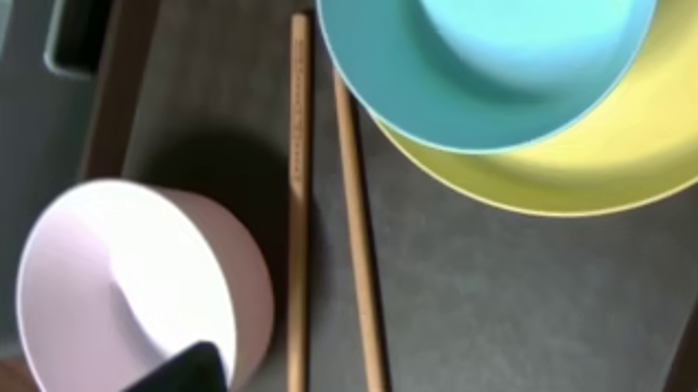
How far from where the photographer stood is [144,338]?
38.1 cm

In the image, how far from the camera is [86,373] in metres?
0.361

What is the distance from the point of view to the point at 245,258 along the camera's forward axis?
322 millimetres

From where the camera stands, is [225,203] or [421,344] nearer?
[421,344]

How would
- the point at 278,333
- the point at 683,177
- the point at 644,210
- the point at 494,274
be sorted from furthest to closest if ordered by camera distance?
the point at 278,333
the point at 494,274
the point at 644,210
the point at 683,177

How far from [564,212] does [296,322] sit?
0.137m

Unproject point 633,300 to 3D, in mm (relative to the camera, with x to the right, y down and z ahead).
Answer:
(109, 41, 265)

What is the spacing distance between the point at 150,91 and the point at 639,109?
232 millimetres

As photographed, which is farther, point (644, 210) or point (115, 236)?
point (115, 236)

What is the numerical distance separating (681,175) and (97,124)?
273 mm

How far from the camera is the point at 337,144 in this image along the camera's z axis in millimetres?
318

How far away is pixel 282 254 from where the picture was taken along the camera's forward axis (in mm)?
337

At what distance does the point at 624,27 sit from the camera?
24.8 cm

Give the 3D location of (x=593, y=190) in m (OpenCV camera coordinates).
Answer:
(0.092, -0.002, 0.261)

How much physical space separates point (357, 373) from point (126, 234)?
126mm

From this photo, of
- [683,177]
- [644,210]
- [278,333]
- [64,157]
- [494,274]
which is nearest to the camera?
[683,177]

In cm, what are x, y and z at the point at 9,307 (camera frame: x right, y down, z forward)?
(-16.7, 5.4, 38.7)

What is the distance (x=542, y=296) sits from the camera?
283mm

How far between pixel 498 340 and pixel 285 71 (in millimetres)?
150

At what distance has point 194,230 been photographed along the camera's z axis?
0.305 metres

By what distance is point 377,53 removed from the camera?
26.9cm

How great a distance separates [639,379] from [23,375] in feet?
1.093

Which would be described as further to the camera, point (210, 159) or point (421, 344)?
point (210, 159)
